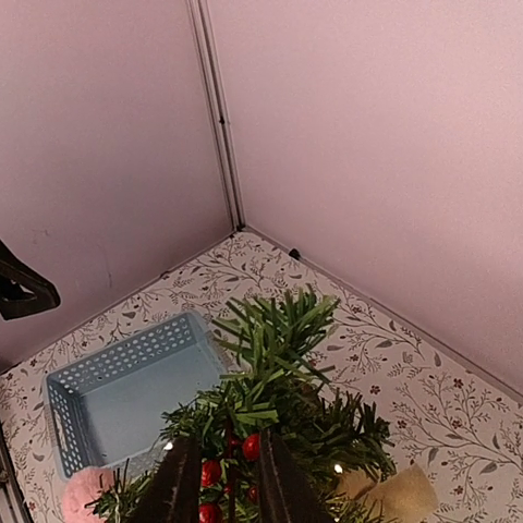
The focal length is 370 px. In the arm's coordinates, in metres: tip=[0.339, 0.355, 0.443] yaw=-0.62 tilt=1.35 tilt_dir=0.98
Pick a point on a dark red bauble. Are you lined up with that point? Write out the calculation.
Dark red bauble: pixel (250, 452)
Spot straight below the gripper: (234, 466)
Offset right in the image ≈ 0.005 m
Offset up in the image ≈ 0.003 m
Image right, in the arm's axes = (cos(yaw), sin(yaw)) = (cos(-0.62), sin(-0.62)) = (0.814, -0.581)
Image up, in the arm's axes = (-sin(yaw), cos(yaw)) = (0.581, 0.814)
Move = offset right * image right + offset up * image up = 0.005 * (0.814, -0.581) + 0.003 * (0.581, 0.814) = (0.006, 0.000) m
Target = tip + move = (0.339, 0.355) + (0.006, 0.000) = (0.345, 0.355) m
Distance to move = sqrt(0.006^2 + 0.000^2) = 0.006 m
Lined up (within 0.02 m)? 0.006 < 0.02, so yes
